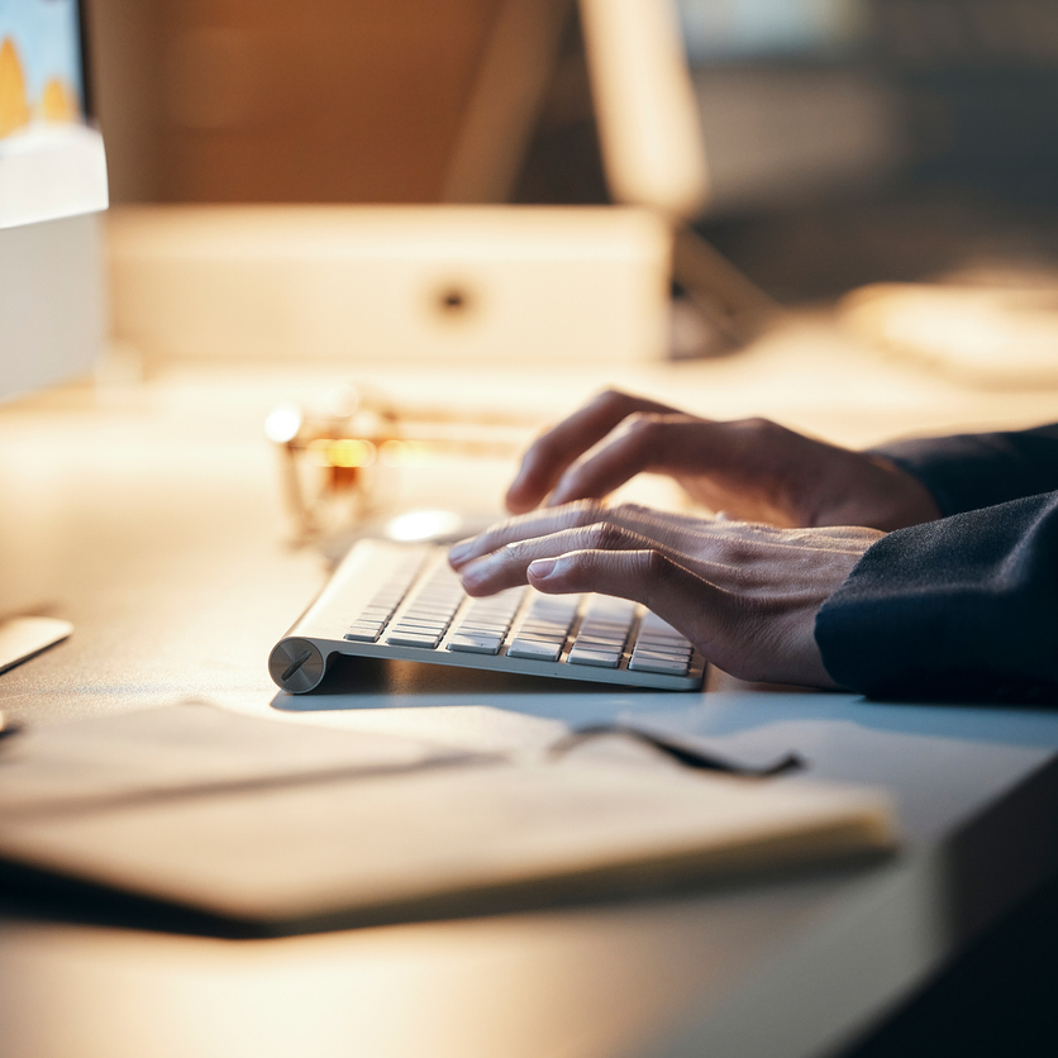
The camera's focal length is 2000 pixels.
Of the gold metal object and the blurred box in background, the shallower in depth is the gold metal object.
